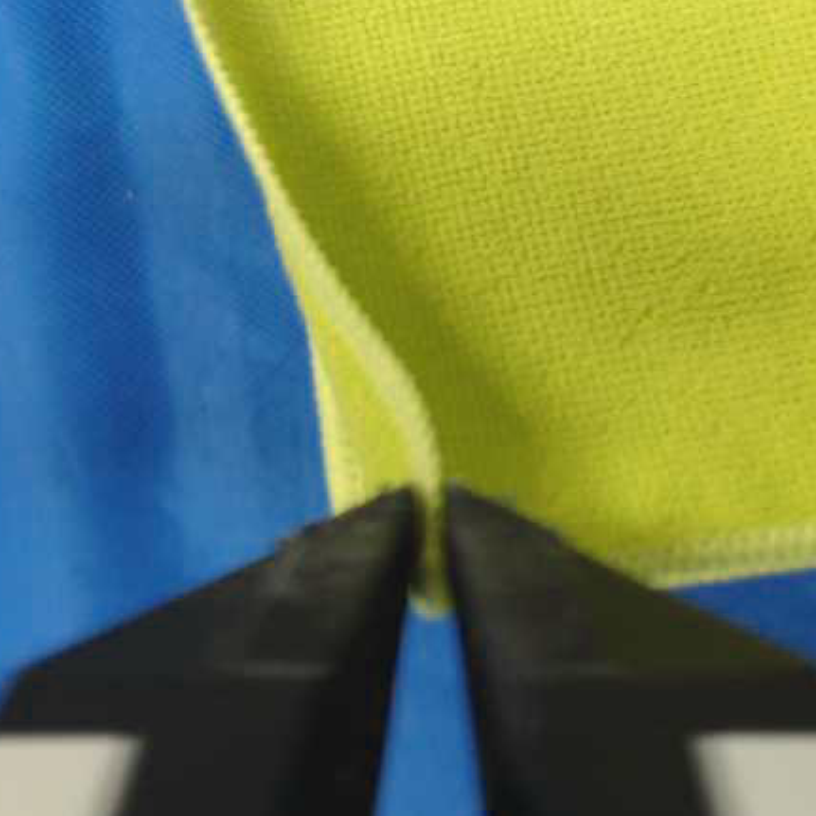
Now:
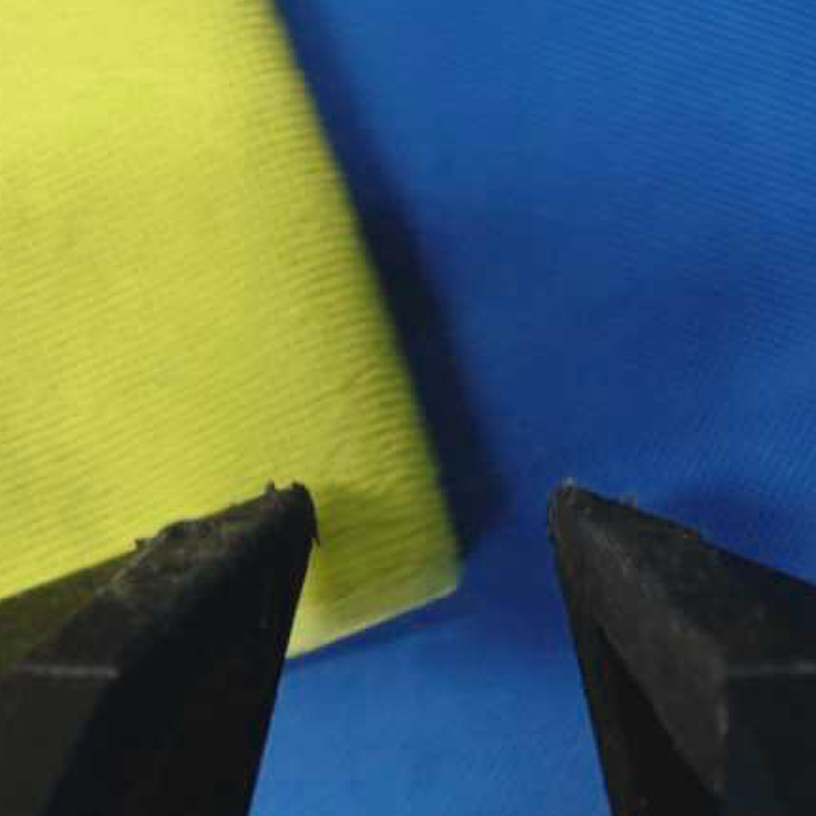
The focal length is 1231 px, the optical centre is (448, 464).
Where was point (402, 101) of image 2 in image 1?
out of view
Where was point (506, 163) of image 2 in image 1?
out of view
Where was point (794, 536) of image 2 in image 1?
out of view
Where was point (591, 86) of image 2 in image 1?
out of view
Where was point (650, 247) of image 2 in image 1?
out of view
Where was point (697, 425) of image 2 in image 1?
out of view
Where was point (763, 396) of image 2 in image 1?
out of view
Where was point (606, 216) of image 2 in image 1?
out of view
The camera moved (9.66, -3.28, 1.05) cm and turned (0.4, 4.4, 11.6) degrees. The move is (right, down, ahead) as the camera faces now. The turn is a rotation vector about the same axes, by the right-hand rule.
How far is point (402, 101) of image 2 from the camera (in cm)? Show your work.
Same point in image 1: out of view, so can't triangulate
Estimated depth ≈ 20.3 cm
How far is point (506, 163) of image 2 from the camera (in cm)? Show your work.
Same point in image 1: out of view, so can't triangulate
Estimated depth ≈ 20.2 cm
